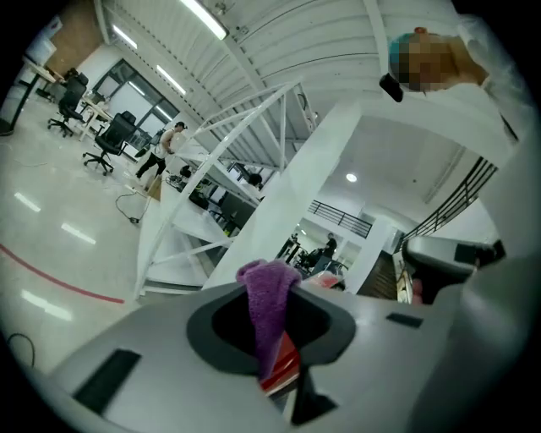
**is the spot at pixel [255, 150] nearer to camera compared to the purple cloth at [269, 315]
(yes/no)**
no

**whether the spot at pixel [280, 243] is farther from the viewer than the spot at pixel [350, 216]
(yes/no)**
no

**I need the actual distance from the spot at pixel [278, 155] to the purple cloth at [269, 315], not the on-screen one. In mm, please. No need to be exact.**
1036 millimetres

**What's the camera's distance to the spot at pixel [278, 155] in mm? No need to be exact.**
950 millimetres

